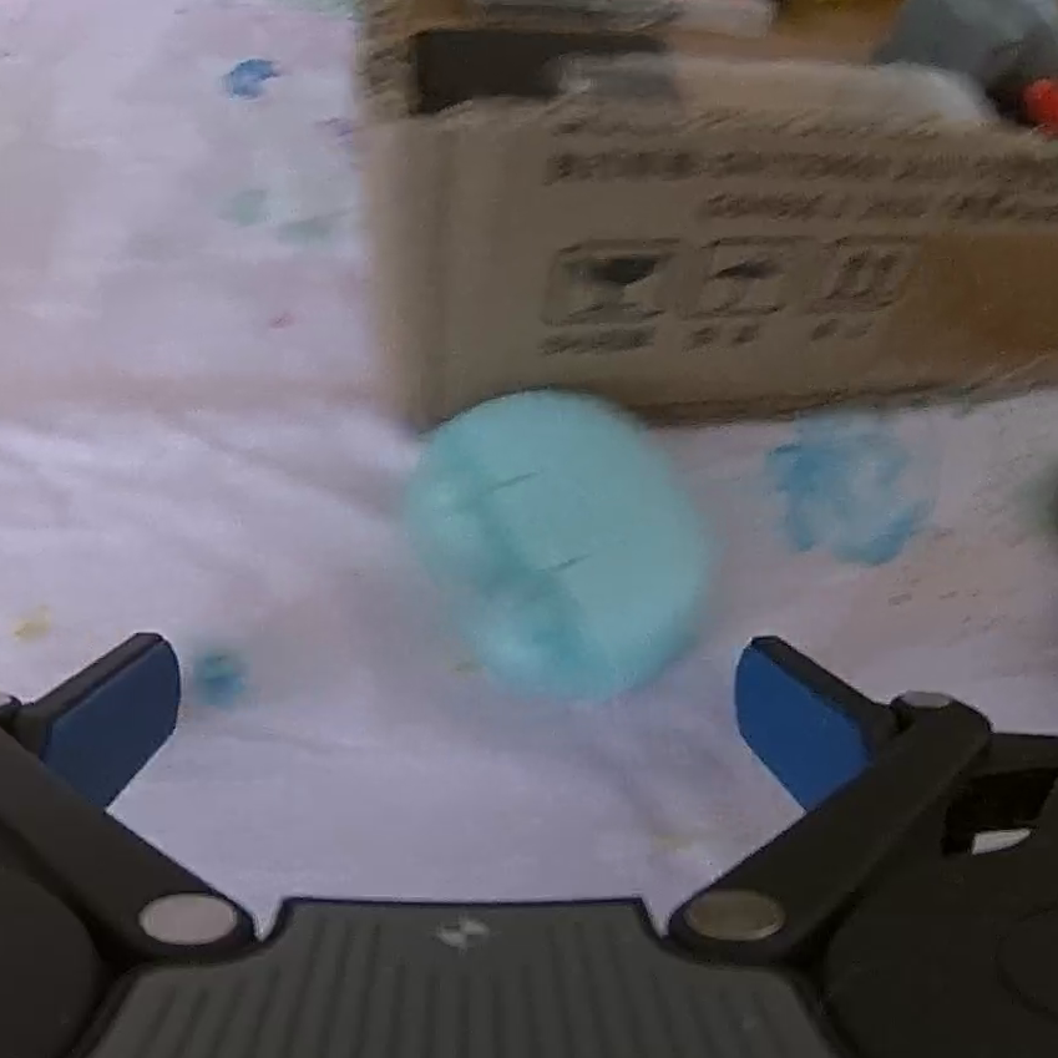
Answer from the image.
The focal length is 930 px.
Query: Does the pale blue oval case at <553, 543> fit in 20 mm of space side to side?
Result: nope
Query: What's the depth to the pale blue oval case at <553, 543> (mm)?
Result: approximately 150 mm
